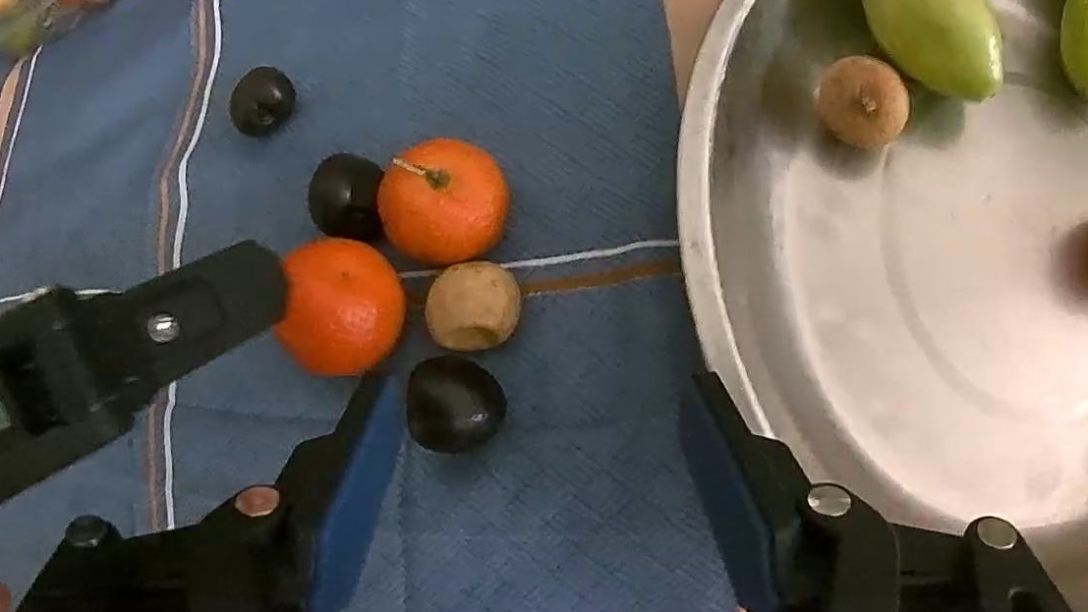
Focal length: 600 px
- the brown fruit at (473, 305) width, estimated: 2.5 cm
- straight-line distance the steel pan at (736, 106) to the brown fruit at (473, 305): 8.3 cm
